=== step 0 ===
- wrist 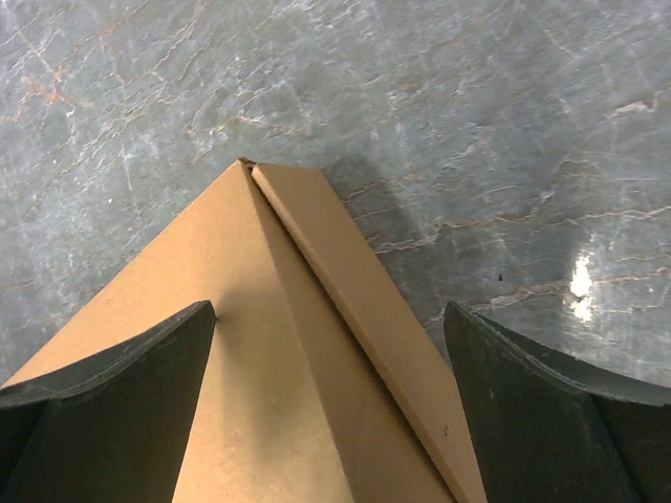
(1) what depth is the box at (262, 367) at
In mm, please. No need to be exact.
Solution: roughly 139 millimetres
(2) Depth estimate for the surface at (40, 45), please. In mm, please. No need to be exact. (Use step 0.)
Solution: roughly 287 millimetres
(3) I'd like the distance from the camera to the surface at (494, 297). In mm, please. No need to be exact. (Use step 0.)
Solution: roughly 187 millimetres
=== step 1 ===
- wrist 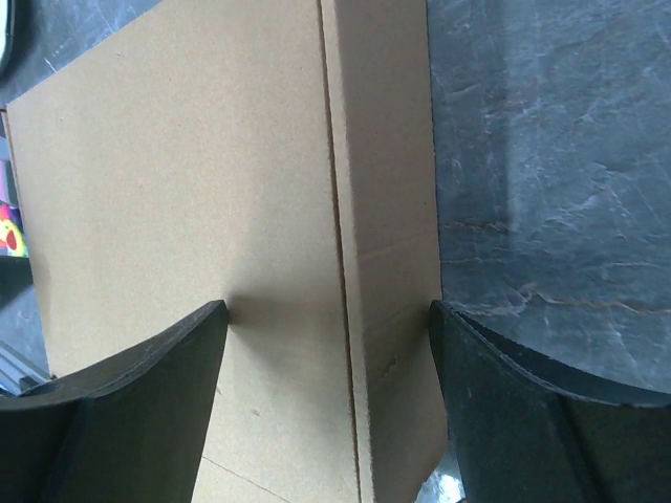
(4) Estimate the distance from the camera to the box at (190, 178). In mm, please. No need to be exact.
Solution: roughly 151 millimetres
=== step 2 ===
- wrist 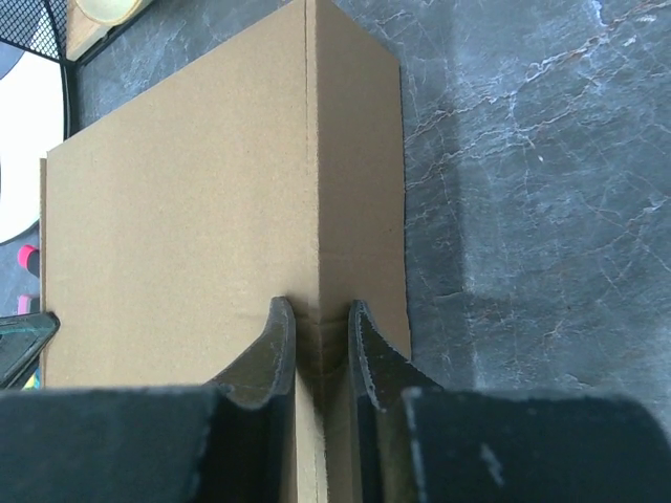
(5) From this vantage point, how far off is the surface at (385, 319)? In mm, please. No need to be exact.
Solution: roughly 161 millimetres
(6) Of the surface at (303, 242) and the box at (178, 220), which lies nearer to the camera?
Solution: the surface at (303, 242)
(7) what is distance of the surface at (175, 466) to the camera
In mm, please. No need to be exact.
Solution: roughly 38 millimetres
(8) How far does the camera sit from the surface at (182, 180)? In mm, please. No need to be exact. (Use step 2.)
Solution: roughly 184 millimetres
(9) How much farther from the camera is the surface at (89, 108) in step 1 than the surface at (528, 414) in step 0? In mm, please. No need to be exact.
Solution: 106 millimetres
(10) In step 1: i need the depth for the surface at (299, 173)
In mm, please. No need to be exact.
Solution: roughly 117 millimetres
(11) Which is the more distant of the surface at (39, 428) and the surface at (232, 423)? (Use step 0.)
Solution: the surface at (232, 423)
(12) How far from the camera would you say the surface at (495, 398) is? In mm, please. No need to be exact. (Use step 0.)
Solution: roughly 104 millimetres
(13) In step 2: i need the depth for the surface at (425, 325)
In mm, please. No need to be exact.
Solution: roughly 173 millimetres
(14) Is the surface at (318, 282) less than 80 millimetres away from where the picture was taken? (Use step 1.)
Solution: no
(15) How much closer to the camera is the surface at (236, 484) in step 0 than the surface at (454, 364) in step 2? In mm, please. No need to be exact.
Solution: 26 millimetres
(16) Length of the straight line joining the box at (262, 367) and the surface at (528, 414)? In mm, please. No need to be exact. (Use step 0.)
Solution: roughly 84 millimetres
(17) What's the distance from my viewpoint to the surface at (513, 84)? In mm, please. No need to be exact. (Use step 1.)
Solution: roughly 135 millimetres
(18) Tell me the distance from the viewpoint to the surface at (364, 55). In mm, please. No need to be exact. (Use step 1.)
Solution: roughly 114 millimetres
